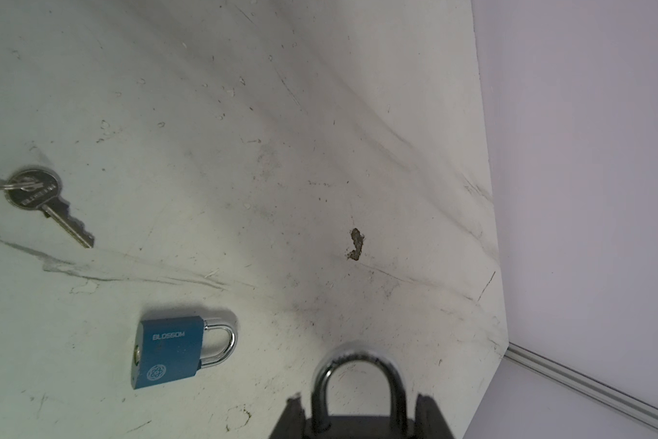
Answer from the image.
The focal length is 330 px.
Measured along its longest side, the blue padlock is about 6.6 cm.
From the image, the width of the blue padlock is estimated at 3.8 cm.
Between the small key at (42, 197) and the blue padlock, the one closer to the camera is the small key.
